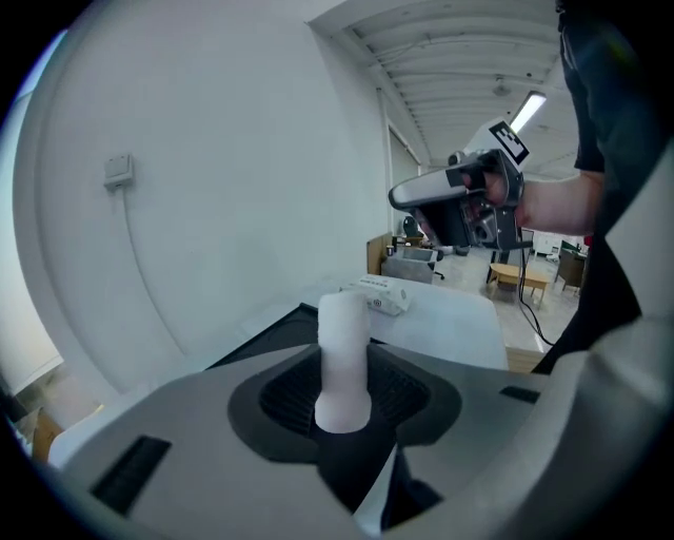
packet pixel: <381, 294>
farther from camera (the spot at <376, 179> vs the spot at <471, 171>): The spot at <376, 179>.
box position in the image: <276, 328>
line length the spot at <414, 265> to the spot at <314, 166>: 117 cm.
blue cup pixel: Not in view.
